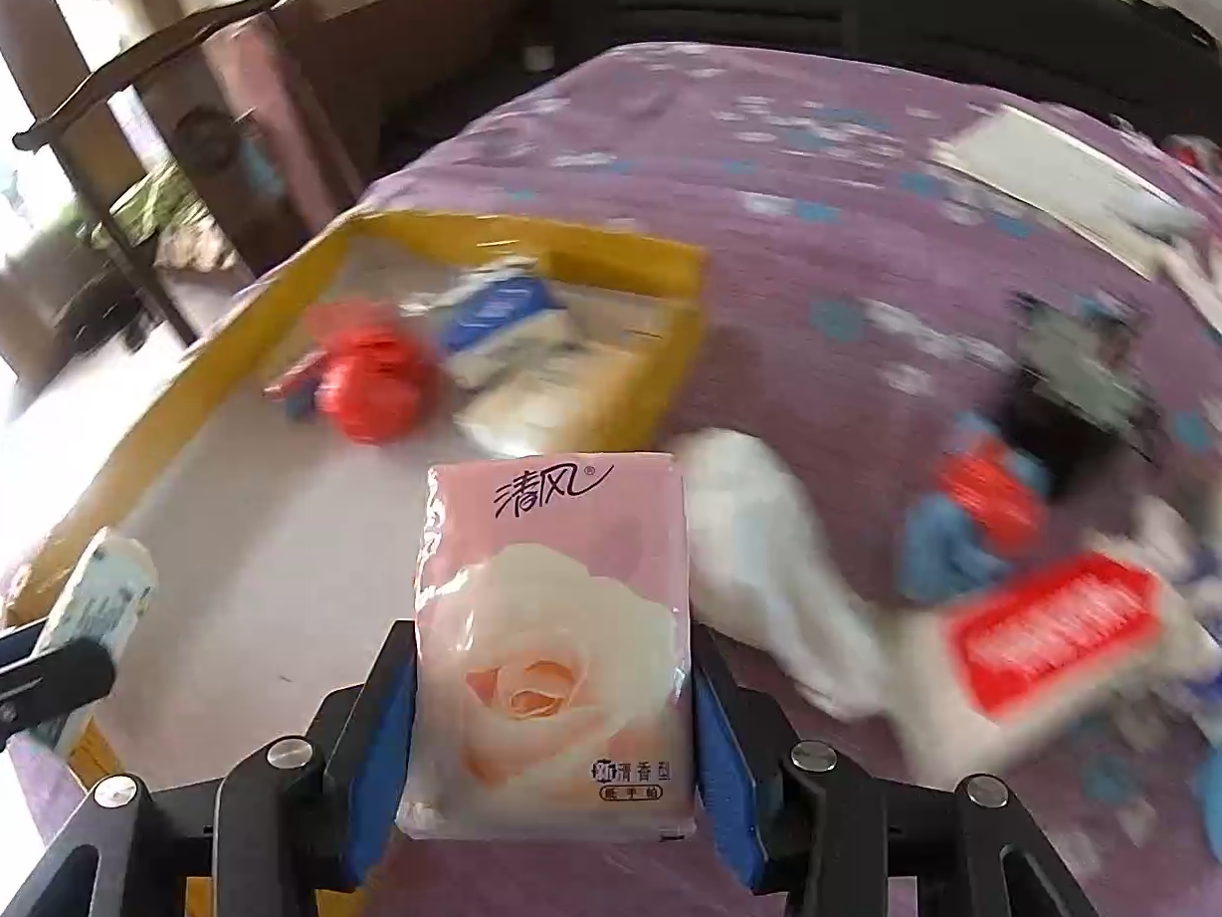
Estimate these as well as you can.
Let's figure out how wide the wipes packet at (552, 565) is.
1.9 inches
